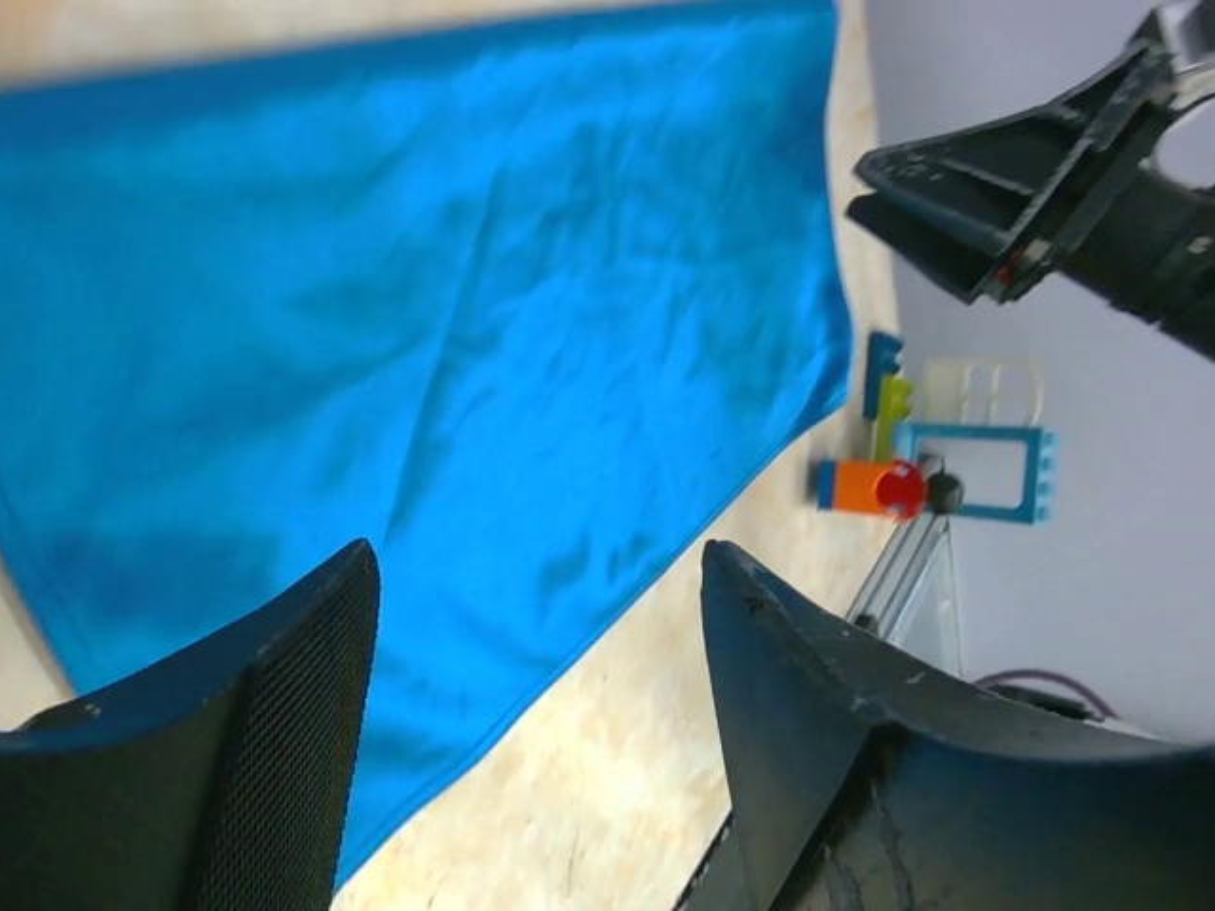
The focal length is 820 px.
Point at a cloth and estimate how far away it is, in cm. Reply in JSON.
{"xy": [395, 293], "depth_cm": 26.5}
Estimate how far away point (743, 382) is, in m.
0.449
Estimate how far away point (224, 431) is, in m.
0.224
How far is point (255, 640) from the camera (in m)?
0.098
